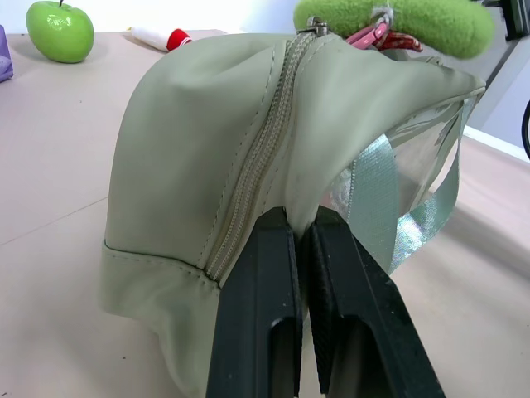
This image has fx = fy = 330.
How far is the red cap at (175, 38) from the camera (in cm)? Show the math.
Actual span ≈ 3.9 cm
Opposite edges: (167, 43), (186, 33)
Span in the image = √((186 - 167)² + (43 - 33)²) = 21 px
Depth = focal length · actual span / span in the image = 330 · 3.9 / 21 = 61.3 cm
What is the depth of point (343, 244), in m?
0.07
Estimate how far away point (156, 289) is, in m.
0.13
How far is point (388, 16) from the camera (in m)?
0.12
